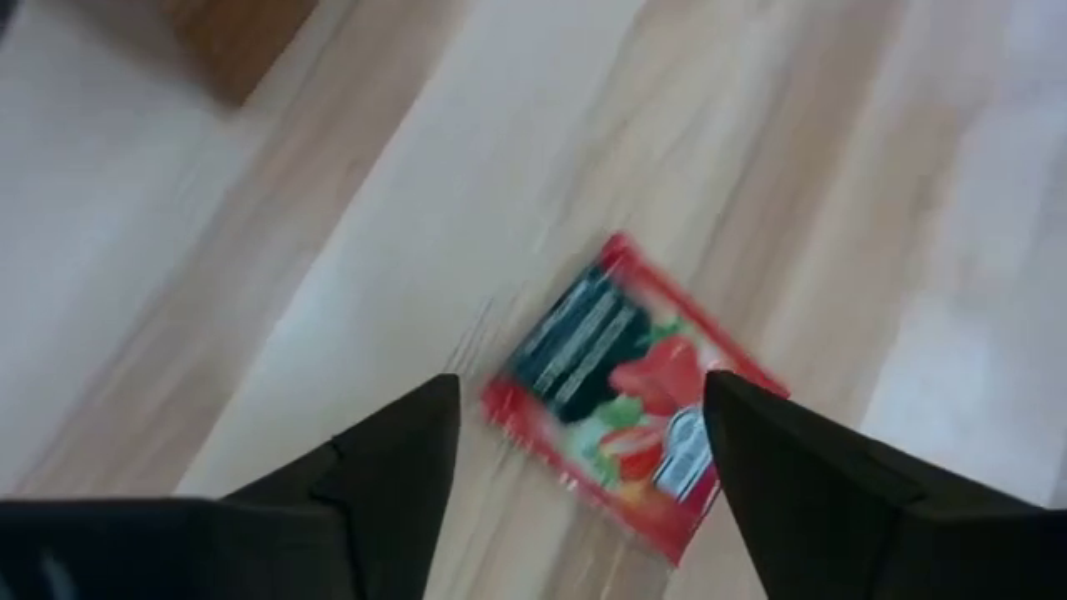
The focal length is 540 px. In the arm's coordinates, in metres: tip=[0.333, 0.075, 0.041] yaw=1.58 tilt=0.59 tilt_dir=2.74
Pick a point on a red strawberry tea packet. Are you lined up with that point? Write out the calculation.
Red strawberry tea packet: at (594, 394)
Going straight down, the gripper lands at: (534, 401)
Gap right in the image ≈ 0.018 m
Gap up in the image ≈ 0.002 m
Image right, in the arm's axes = (cos(yaw), sin(yaw)) = (cos(1.58), sin(1.58)) = (-0.009, 1.000)
Image up, in the arm's axes = (-sin(yaw), cos(yaw)) = (-1.000, -0.009)
Move = gap right × image right + gap up × image up = 0.018 × (-0.009, 1.000) + 0.002 × (-1.000, -0.009) = (-0.002, 0.018) m
Goal = tip + move = (0.333, 0.075) + (-0.002, 0.018) = (0.331, 0.093) m
Length of the move = √((-0.002)² + 0.018²) = 0.018 m
Lined up (within 0.02 m)? 0.018 < 0.02, so yes
